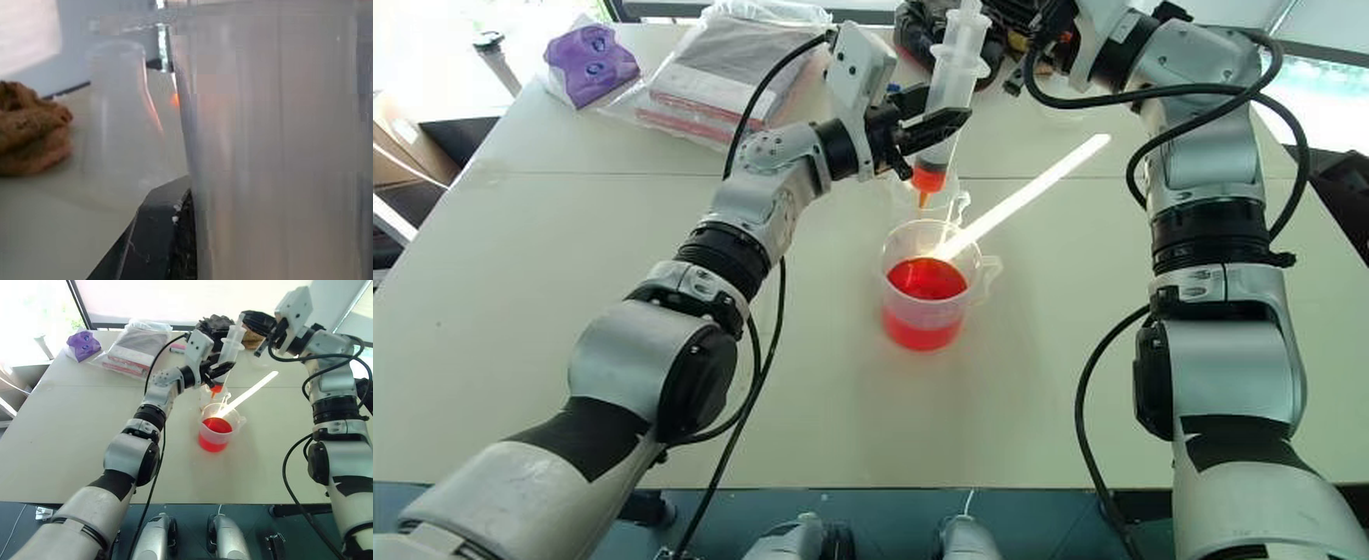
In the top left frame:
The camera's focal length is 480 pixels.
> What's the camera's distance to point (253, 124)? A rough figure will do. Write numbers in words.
eight centimetres
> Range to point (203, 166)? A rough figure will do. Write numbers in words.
eight centimetres
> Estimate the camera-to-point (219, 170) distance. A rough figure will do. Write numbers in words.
eight centimetres
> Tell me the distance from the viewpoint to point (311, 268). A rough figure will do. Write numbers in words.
eight centimetres
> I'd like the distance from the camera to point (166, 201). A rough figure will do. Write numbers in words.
eight centimetres
